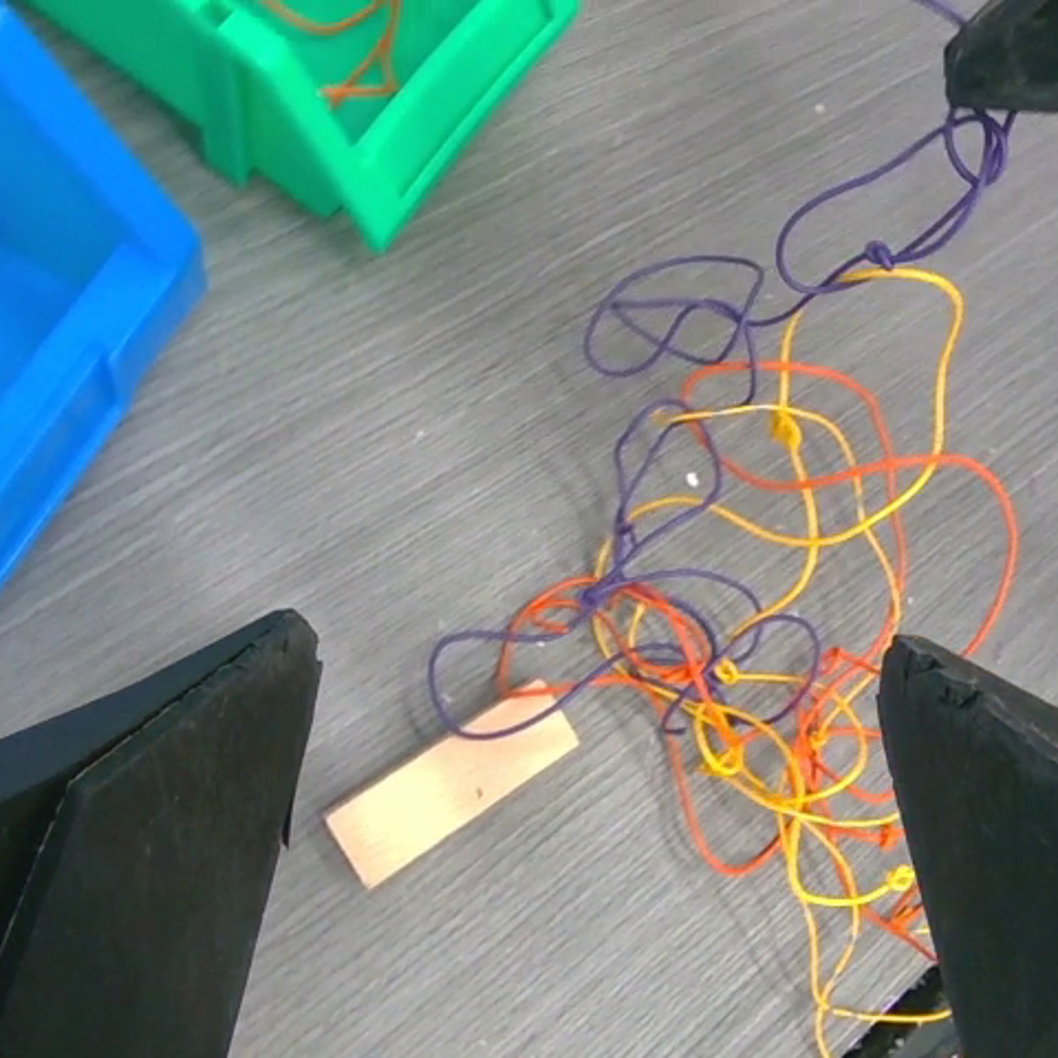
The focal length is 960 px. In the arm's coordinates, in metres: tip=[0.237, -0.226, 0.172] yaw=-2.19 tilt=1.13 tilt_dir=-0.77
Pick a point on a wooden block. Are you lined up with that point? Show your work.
Wooden block: pixel (461, 776)
Where the gripper would land, going straight down: (443, 706)
Error right in the image ≈ 0.004 m
Error up in the image ≈ -0.022 m
Image right, in the arm's axes = (cos(yaw), sin(yaw)) = (cos(-2.19), sin(-2.19)) = (-0.580, -0.814)
Image up, in the arm's axes = (-sin(yaw), cos(yaw)) = (0.814, -0.580)
Move = error right · image right + error up · image up = 0.004 · (-0.580, -0.814) + (-0.022) · (0.814, -0.580) = (-0.020, 0.010) m
Goal = tip + move = (0.237, -0.226) + (-0.020, 0.010) = (0.217, -0.216) m
Length of the move = √((-0.020)² + 0.010²) = 0.022 m
Lined up (within 0.02 m)? 0.022 ≥ 0.02, so no
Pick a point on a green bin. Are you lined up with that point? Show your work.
Green bin: pixel (358, 155)
Where the gripper would land, going straight down: (443, 706)
Error right in the image ≈ -0.039 m
Error up in the image ≈ 0.150 m
Image right, in the arm's axes = (cos(yaw), sin(yaw)) = (cos(-2.19), sin(-2.19)) = (-0.580, -0.814)
Image up, in the arm's axes = (-sin(yaw), cos(yaw)) = (0.814, -0.580)
Move = error right · image right + error up · image up = -0.039 · (-0.580, -0.814) + 0.150 · (0.814, -0.580) = (0.145, -0.055) m
Goal = tip + move = (0.237, -0.226) + (0.145, -0.055) = (0.382, -0.281) m
Length of the move = √(0.145² + (-0.055)²) = 0.155 m
Lined up (within 0.02 m)? 0.155 ≥ 0.02, so no
